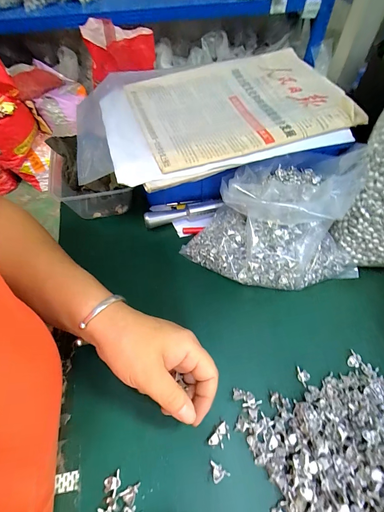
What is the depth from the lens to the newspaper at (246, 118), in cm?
37.3
